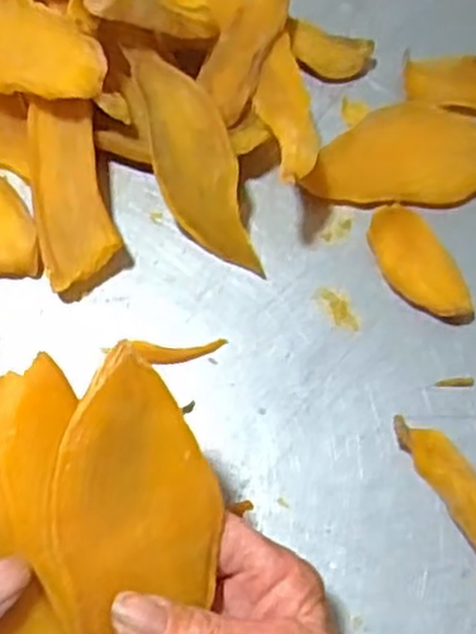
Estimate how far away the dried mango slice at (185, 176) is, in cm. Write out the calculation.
Edges: (159, 55), (229, 263)
Real size ≈ 10.4 cm
Apparent size = √((229 − 159)² + (263 − 55)²) = 219 px
Focal length ≈ 800 px
Depth = focal length × real size ÷ apparent size = 800 × 10.4 ÷ 219 = 38.0 cm
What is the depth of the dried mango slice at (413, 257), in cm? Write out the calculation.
Edges: (377, 208), (463, 323)
Real size ≈ 7.0 cm
Apparent size = √((463 − 377)² + (323 − 208)²) = 144 px
Depth = focal length × real size ÷ apparent size = 800 × 7.0 ÷ 144 = 38.9 cm
